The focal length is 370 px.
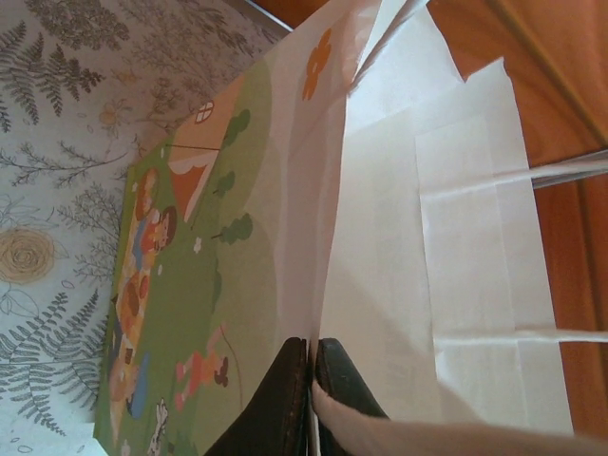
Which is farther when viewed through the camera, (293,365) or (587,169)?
(587,169)

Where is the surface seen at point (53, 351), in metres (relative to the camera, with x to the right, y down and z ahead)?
(-0.181, 0.089, 0.265)

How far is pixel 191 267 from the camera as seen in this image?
184 mm

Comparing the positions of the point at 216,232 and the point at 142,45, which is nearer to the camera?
the point at 216,232

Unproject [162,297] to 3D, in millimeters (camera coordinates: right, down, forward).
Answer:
(-78, 39, 204)

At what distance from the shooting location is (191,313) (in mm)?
176

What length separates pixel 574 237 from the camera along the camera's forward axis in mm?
749

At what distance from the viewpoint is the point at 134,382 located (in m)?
0.215

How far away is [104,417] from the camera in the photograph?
0.249 metres

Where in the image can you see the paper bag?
(380,238)

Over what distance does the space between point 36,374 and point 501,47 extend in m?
0.640

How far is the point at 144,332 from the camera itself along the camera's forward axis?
21.6cm

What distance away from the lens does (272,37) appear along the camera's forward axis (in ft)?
1.487

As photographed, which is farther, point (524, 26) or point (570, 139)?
point (570, 139)

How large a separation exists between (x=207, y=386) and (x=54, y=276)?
0.628 feet

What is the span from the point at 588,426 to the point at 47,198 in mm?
884

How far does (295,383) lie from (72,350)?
10.70 inches

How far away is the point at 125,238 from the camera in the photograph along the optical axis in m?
0.284
